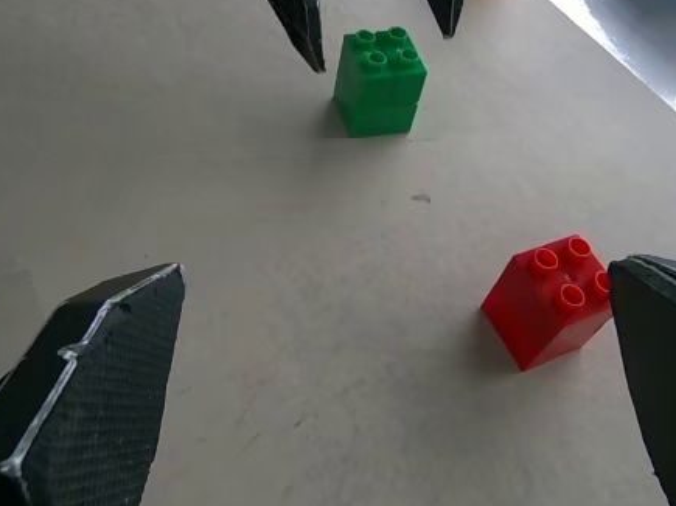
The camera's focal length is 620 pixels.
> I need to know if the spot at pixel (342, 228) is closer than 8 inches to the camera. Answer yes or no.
No
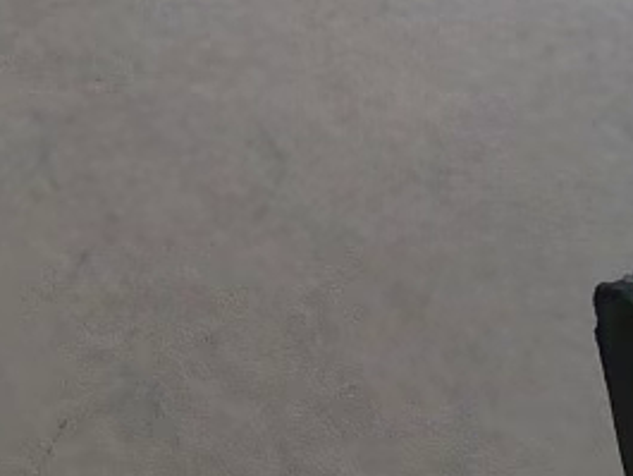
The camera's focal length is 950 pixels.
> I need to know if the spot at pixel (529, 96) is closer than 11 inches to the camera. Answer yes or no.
Yes
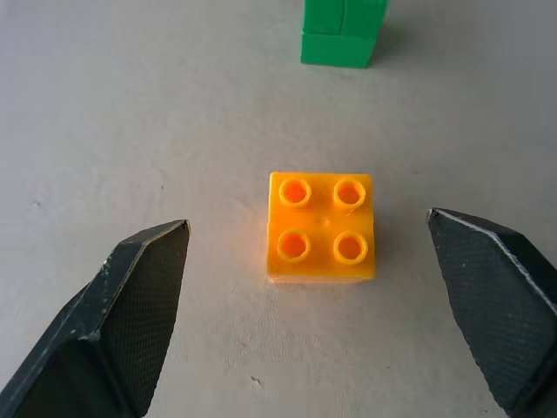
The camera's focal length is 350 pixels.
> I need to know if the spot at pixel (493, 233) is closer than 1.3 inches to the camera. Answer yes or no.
No
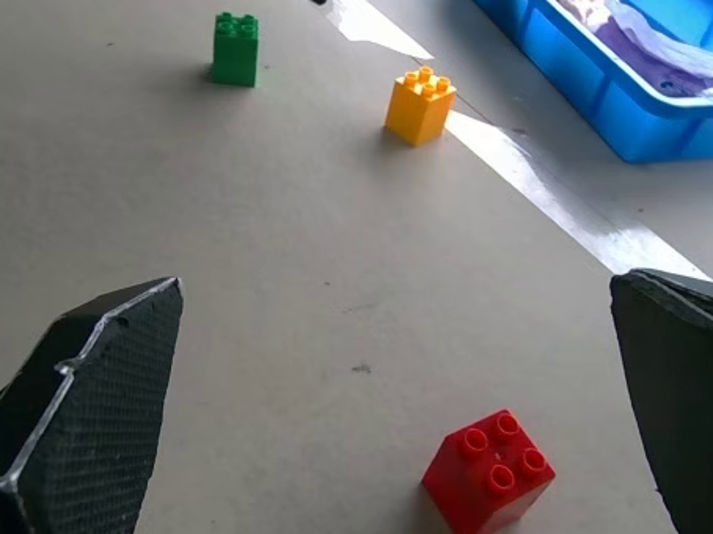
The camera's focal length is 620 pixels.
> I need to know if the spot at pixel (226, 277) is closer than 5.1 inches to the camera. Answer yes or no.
No
